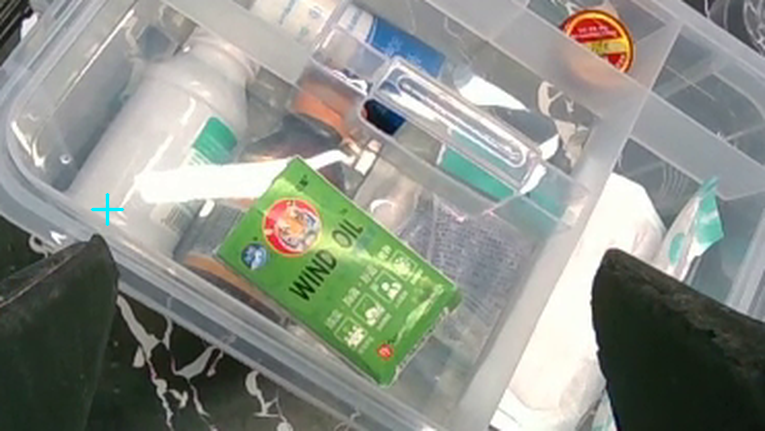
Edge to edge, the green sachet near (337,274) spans three centimetres.
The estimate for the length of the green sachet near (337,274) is six centimetres.
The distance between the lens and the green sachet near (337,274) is twenty-one centimetres.
